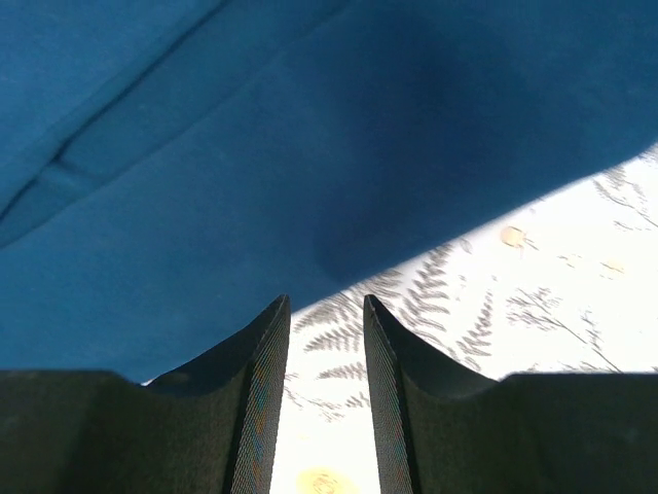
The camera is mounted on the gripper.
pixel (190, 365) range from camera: 3.3 inches
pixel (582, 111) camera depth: 5.7 inches
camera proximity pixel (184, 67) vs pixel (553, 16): Pixel (553, 16)
